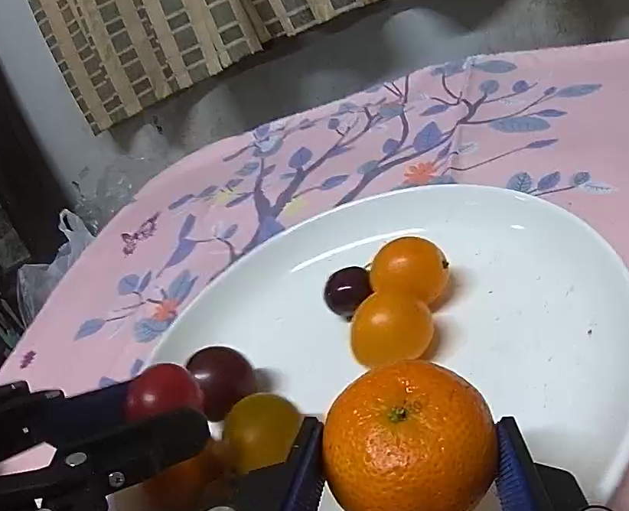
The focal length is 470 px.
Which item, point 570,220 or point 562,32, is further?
point 562,32

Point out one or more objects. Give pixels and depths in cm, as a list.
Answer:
- orange mandarin (409, 448): 9.3 cm
- tomato (164, 391): 17.9 cm

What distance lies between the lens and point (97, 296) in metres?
0.468

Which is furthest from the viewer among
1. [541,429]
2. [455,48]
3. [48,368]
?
[455,48]

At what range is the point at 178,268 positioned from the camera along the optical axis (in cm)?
41.6

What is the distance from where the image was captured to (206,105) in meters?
1.154

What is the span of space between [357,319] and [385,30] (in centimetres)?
86.3

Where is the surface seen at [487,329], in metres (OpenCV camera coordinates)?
(0.079, 0.034, 0.205)

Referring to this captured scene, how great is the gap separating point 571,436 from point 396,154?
288mm

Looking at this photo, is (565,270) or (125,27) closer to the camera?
(565,270)

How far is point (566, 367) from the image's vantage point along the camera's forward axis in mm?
167

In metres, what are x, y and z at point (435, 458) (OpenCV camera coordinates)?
(0.025, 0.043, 0.091)

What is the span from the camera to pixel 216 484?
180 millimetres

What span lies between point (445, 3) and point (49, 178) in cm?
137.4

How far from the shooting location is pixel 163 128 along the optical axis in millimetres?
1254

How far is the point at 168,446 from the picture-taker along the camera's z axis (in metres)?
0.142

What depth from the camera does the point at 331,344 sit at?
0.247 m

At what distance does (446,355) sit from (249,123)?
3.417ft
